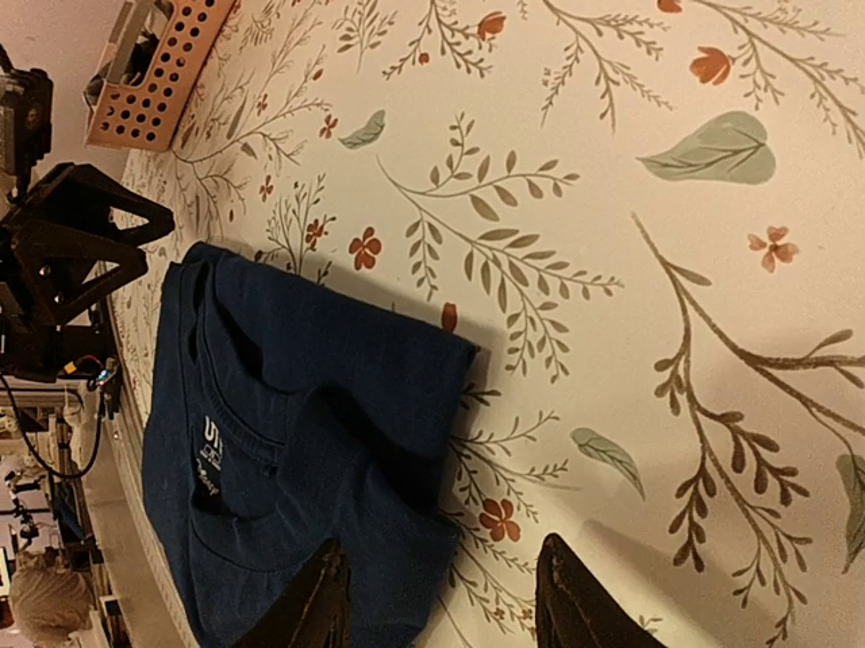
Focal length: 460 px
1. Which side of the pink slotted basket at x=156, y=66 would you tap to send it toward the middle of the picture, right or left?
A: left
B: right
A
2. To move the pink slotted basket at x=156, y=66 closer to the middle of the picture, which way would it have to go, left or right?
A: left
B: right
B
